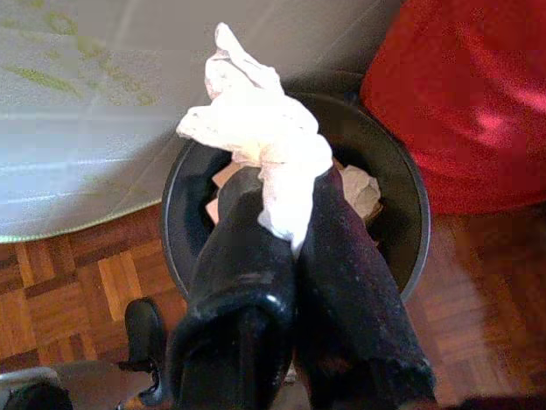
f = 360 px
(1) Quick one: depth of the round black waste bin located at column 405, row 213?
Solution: It's 38.5 centimeters away.
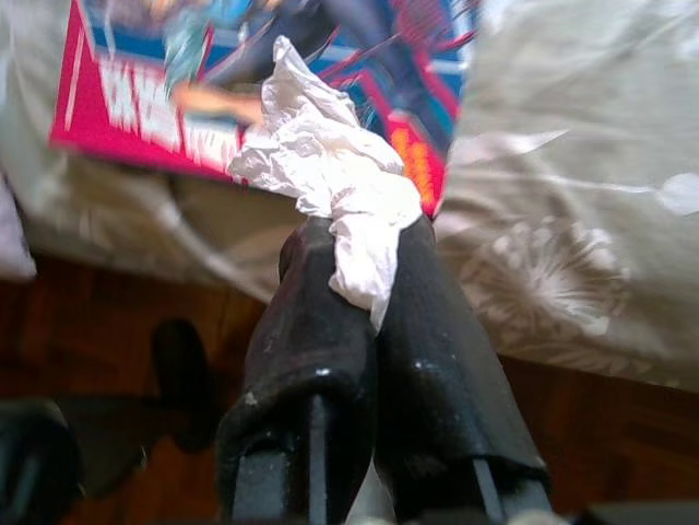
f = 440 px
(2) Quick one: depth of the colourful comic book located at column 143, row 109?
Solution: It's 22.6 centimeters away.
